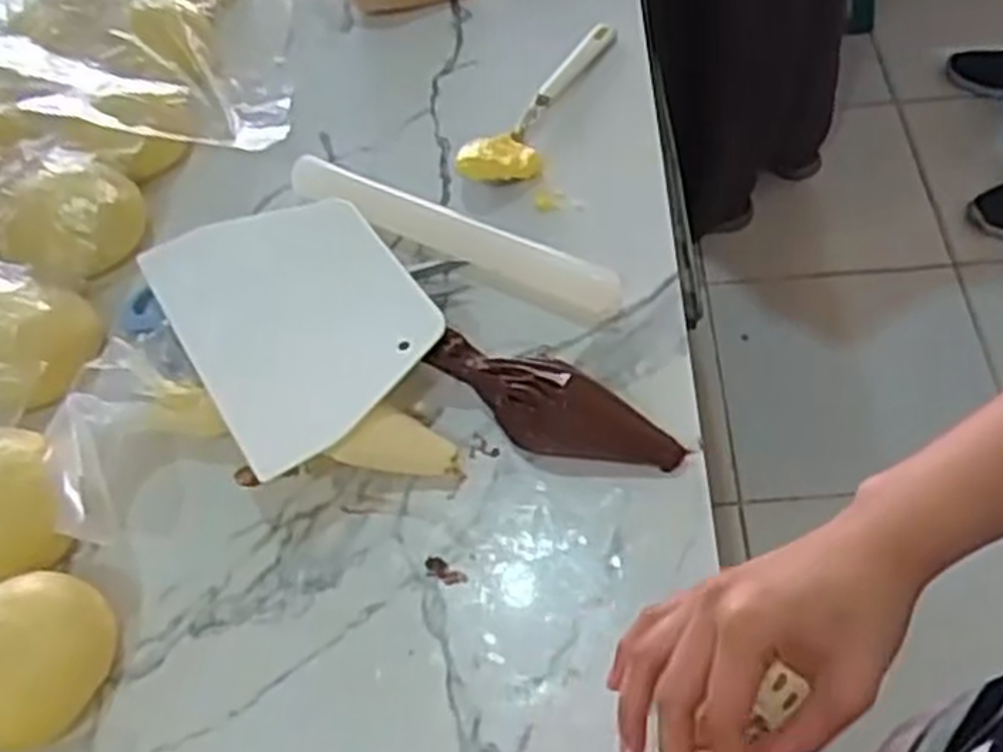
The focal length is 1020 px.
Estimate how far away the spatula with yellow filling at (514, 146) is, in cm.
67.6
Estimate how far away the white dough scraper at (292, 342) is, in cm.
55.1
